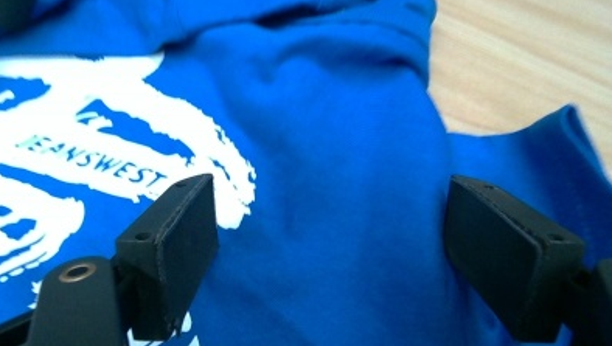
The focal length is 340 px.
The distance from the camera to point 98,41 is 14.6 centimetres.
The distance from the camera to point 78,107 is 13.1 centimetres.
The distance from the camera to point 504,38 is 17.5 centimetres.
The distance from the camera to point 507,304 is 7.0 centimetres.
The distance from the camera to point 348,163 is 10.0 centimetres.
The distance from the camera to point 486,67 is 16.2 centimetres.
